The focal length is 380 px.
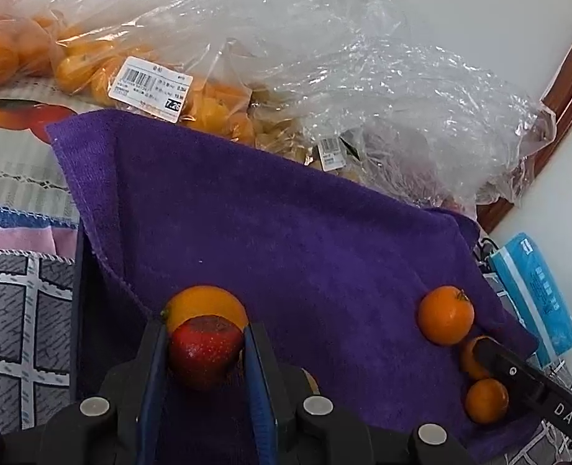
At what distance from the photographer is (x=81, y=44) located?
0.748 feet

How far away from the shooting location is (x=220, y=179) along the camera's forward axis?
223 millimetres

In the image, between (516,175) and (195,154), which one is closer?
(195,154)

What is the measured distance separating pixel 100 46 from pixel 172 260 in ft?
0.586

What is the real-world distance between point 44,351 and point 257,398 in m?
0.085

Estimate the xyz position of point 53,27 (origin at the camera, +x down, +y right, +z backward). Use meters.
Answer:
(-0.164, -0.171, -0.225)

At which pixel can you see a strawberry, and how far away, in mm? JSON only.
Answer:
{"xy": [205, 349], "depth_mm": 103}

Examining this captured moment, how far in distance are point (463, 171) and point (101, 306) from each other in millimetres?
355

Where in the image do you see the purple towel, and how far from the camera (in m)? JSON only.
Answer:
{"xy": [271, 227], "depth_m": 0.242}

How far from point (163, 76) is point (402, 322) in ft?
0.787

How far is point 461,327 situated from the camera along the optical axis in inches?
9.61

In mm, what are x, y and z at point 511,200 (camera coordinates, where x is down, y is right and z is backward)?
(-48, 347, -507)

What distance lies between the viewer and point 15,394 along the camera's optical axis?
94mm

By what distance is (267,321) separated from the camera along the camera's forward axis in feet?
0.608

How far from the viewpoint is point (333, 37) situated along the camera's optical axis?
31.1 centimetres

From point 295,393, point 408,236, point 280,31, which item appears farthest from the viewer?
point 408,236

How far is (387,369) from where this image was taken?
0.210 meters

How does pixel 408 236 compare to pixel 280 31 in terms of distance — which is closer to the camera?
pixel 280 31

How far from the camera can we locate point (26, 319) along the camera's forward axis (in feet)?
0.376
